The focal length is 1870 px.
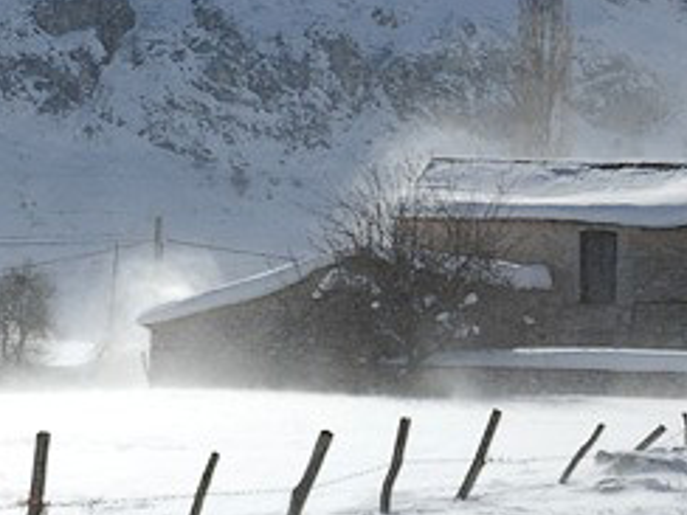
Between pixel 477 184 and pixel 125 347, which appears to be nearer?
pixel 477 184

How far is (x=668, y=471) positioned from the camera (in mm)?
21413

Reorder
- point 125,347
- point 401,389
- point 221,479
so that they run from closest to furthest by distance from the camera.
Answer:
point 221,479 < point 401,389 < point 125,347

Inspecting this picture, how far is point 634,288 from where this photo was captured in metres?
47.8

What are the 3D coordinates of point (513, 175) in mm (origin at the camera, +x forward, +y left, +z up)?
(51444, -4710, 2255)

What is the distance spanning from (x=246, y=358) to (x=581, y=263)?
905 centimetres

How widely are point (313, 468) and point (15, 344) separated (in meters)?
56.6

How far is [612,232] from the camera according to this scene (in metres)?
48.1

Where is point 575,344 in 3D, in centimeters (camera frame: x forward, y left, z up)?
(4744, -592, -223)

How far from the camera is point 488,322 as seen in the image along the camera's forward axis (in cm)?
4659

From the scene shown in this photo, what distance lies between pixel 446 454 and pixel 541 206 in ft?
75.8

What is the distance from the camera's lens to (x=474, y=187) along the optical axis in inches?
1984

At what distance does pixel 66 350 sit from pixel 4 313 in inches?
110

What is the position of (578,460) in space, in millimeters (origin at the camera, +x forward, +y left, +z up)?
(21500, -2716, -2342)

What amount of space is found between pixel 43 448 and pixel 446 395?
28302 mm

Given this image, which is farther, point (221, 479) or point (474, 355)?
point (474, 355)

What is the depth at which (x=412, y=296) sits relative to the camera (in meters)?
45.0

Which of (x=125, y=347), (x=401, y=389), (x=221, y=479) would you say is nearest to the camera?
(x=221, y=479)

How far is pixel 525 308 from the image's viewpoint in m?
47.4

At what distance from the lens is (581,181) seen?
50.9 m

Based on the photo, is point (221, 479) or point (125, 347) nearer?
point (221, 479)

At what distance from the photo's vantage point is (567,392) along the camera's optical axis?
4134 centimetres

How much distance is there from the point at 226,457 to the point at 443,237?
2120cm
